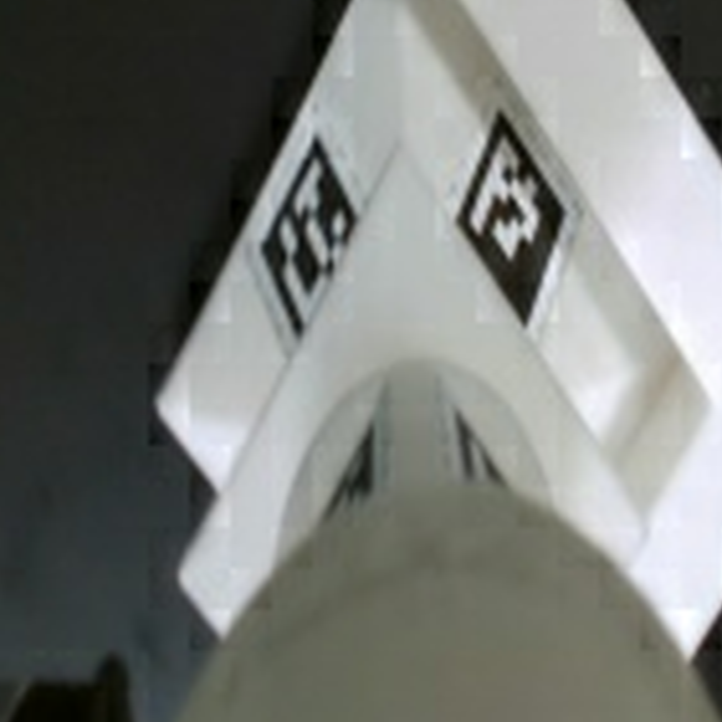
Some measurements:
How far away does the spot at pixel (683, 540) sit from the point where this was shot?
Roughly 16.4 cm.
What depth would a depth sensor at the camera report for the spot at pixel (617, 176)?
Roughly 15.5 cm.
At what distance from the camera does the spot at pixel (320, 350) appear?
Roughly 13.1 cm.
Q: distance between the spot at pixel (94, 115) and the spot at pixel (58, 125)?
Roughly 0.8 cm.
Along the viewing direction, how far away is the spot at pixel (151, 407)?
Roughly 20.0 cm.
the camera and the spot at pixel (94, 115) less than 8 cm apart?
No.
Let me know the depth of the spot at pixel (58, 125).
Roughly 18.9 cm.
Report the depth value at the spot at pixel (28, 238).
Roughly 19.4 cm.
